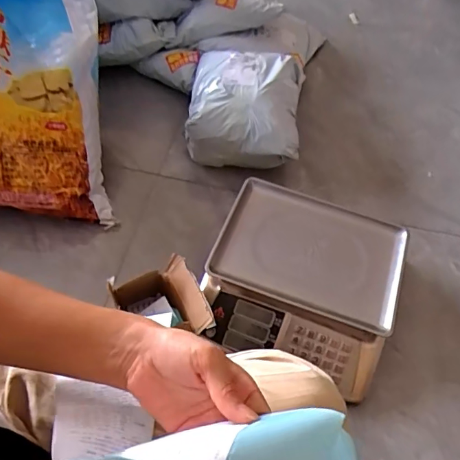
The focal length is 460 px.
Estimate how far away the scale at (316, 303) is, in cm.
86.9
